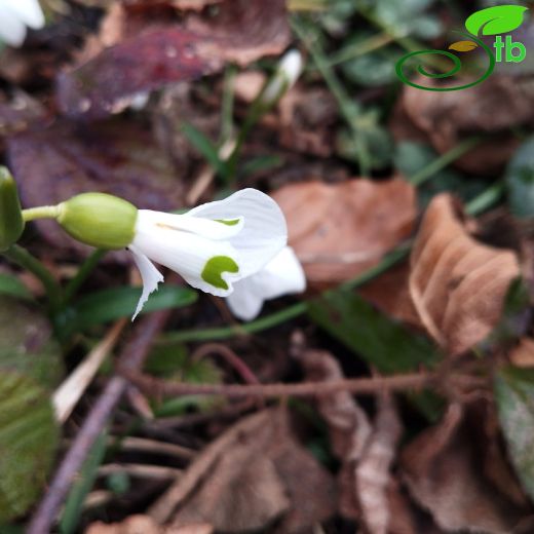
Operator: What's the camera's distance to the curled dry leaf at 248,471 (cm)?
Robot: ~17.9 centimeters
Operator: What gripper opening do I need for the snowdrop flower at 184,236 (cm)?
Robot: ~1.6 centimeters
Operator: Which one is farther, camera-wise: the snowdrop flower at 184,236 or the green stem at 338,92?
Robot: the green stem
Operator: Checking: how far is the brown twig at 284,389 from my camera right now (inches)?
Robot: ~6.8 inches
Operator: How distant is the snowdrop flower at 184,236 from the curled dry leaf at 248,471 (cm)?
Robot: ~5.7 centimeters
